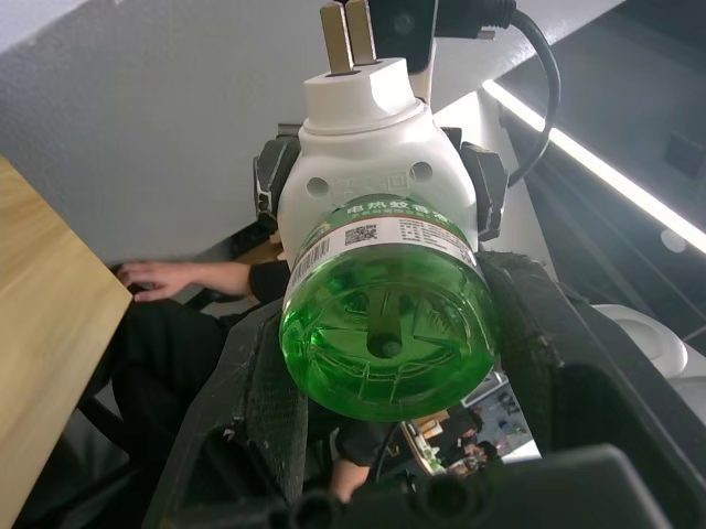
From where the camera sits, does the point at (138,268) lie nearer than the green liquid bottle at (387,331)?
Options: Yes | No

No

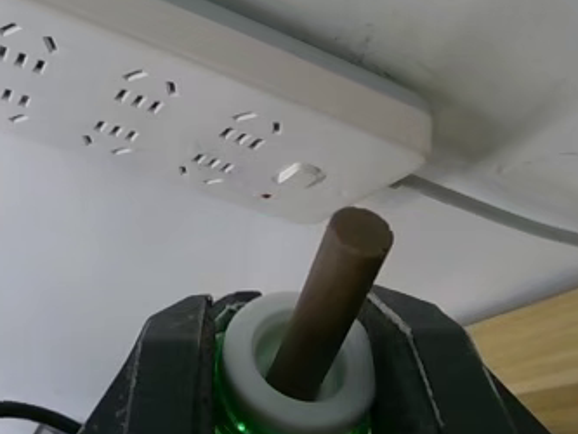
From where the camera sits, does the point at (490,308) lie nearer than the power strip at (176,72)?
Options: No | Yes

No

